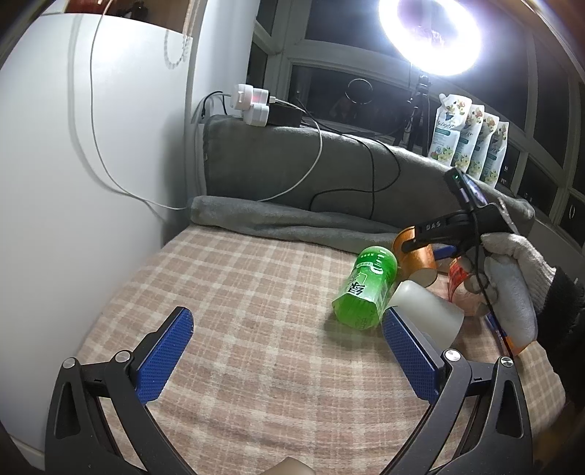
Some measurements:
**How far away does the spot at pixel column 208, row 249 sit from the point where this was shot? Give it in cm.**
about 36.1cm

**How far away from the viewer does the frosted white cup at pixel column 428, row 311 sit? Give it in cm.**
about 21.4cm

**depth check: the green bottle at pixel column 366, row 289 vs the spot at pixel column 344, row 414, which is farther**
the green bottle at pixel column 366, row 289

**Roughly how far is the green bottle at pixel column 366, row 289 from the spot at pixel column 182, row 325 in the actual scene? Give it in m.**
about 0.212m

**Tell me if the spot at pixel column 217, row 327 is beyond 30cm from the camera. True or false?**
false

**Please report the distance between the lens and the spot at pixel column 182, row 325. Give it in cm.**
about 9.4cm

